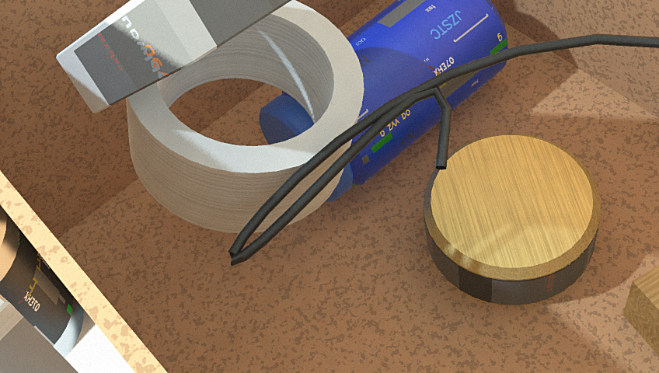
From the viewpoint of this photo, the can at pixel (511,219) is 41.7 cm away.
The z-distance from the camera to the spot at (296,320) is 44.2 cm.
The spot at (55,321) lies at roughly 43.6 cm from the camera.
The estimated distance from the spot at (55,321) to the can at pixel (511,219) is 23.0 cm.
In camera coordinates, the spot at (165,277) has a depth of 46.8 cm.
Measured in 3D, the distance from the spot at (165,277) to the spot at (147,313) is 2.2 cm.
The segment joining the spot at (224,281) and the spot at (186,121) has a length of 10.4 cm.
